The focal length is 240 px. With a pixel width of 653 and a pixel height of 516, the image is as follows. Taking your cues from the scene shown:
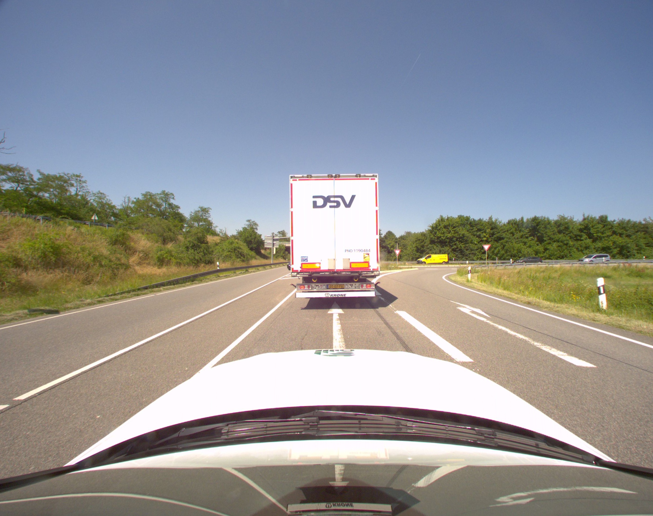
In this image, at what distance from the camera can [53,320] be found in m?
6.47

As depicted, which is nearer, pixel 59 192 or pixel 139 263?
pixel 139 263

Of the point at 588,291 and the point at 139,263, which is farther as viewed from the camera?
the point at 139,263

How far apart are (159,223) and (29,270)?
17398 mm

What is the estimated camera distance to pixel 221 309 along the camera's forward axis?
747 centimetres

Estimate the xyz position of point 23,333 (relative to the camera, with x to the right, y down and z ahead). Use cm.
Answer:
(-654, 162, 519)

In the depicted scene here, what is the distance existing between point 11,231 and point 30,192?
58.2ft

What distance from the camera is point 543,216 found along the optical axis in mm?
53021

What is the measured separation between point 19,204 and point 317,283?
36.1 meters

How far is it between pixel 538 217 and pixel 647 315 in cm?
5835

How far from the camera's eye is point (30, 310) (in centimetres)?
717

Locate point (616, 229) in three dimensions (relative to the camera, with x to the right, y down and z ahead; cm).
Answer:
(6116, -580, 5235)

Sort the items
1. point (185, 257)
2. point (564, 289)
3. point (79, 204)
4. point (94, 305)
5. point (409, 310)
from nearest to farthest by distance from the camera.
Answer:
point (409, 310) → point (94, 305) → point (564, 289) → point (185, 257) → point (79, 204)

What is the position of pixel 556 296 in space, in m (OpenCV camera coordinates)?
(8.93, 1.58, 9.68)

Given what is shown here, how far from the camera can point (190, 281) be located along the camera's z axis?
1555cm

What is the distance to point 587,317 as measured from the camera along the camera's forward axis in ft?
20.4

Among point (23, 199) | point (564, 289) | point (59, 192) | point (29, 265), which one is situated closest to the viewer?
point (564, 289)

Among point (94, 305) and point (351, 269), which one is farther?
point (94, 305)

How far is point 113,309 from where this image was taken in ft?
25.5

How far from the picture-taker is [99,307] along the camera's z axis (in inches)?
324

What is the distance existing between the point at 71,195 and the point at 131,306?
40926 millimetres

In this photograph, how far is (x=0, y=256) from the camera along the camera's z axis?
9.86 metres

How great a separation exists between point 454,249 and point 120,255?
53195 mm
